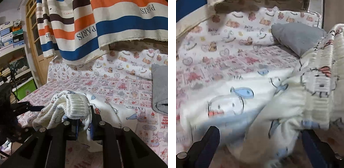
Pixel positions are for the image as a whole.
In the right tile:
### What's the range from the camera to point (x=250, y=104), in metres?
0.178 metres

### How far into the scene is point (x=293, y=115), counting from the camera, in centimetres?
10.4 centimetres

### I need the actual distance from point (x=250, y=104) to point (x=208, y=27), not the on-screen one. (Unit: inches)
12.8 inches

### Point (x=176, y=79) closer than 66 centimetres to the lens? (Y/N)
Y

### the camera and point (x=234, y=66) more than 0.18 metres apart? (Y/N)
Y

